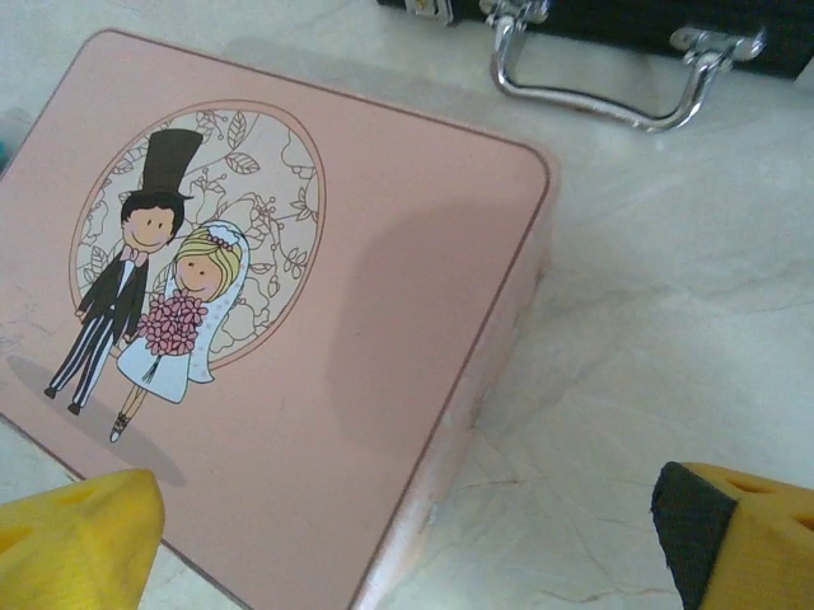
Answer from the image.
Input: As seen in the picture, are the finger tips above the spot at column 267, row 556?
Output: Yes.
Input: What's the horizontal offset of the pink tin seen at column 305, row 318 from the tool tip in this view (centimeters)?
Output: 3.5 centimeters to the left.
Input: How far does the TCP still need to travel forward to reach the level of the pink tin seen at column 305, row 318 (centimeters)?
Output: Around 8.7 centimeters.
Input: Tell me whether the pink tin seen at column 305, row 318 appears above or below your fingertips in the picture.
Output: Above.
